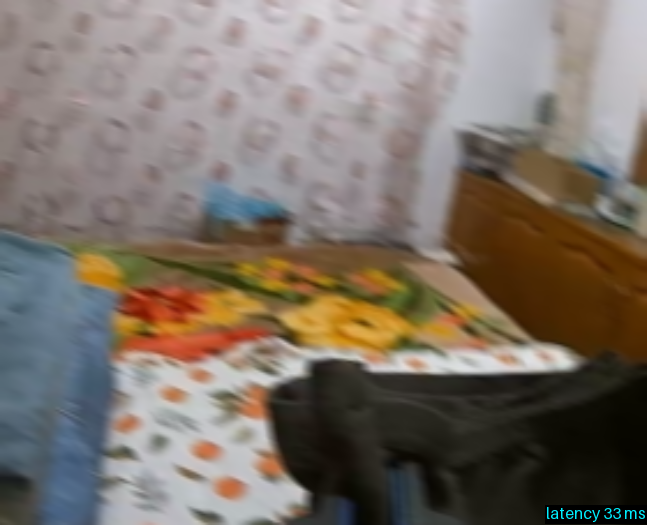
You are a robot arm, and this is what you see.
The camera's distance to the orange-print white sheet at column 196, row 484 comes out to twenty-nine centimetres.
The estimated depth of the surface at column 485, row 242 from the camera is two hundred seven centimetres.
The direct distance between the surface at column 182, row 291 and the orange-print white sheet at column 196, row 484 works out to ninety-three centimetres.
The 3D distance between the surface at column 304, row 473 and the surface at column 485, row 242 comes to two hundred nine centimetres.
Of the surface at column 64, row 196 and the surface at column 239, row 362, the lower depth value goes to the surface at column 239, row 362.
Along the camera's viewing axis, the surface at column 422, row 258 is one hundred sixty-five centimetres out.
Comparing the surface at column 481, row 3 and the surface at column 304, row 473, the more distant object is the surface at column 481, row 3.
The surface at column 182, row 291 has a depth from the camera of one hundred eighteen centimetres.
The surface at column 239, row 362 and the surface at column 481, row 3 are two hundred nineteen centimetres apart.
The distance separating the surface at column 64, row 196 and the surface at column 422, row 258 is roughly one hundred forty-six centimetres.
